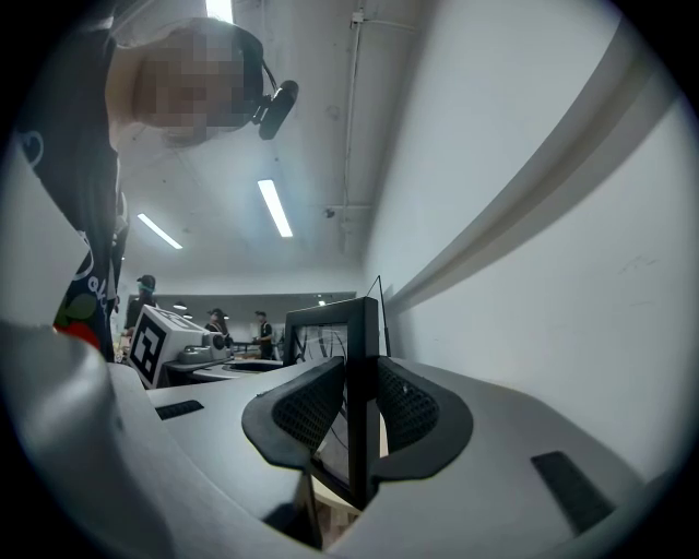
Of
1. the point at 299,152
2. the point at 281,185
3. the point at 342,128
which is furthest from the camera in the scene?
the point at 281,185

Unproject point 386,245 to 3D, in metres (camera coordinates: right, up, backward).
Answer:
(0.409, 0.397, -1.934)

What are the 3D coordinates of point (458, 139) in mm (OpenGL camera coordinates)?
(517, 678, -575)

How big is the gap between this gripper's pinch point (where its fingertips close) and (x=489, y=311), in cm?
90.8

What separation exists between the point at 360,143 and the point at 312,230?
1.872 m

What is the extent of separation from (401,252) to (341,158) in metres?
1.548

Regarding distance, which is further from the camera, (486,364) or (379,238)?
(379,238)

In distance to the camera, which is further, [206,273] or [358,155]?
[206,273]

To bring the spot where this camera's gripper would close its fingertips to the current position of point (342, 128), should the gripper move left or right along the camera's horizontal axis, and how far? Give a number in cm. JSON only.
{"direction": "left", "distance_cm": 10.8}

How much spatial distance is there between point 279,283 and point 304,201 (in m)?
1.931

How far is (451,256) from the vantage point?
91.1 cm

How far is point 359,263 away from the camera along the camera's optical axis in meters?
3.767

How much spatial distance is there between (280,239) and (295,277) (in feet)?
2.972

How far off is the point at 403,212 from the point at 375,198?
1.125m

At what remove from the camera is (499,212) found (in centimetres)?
53.4

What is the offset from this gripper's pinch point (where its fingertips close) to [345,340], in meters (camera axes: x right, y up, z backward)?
(0.002, 0.008, -0.008)

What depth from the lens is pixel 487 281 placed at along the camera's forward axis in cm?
69.5

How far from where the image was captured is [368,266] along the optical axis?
3.013 meters

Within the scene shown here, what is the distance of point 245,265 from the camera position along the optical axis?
3586 mm

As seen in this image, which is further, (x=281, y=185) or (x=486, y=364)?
(x=281, y=185)

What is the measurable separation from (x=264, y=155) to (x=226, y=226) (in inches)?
72.33

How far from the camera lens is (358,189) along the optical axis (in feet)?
7.331

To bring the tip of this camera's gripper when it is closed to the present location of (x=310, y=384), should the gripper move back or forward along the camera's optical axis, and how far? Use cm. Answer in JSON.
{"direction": "back", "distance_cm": 2.9}

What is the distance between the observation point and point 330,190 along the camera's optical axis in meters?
2.351

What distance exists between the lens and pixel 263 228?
3016mm

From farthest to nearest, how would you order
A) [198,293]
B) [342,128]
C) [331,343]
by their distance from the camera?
1. [198,293]
2. [342,128]
3. [331,343]

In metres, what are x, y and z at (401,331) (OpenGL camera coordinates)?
(0.599, -0.648, -1.904)
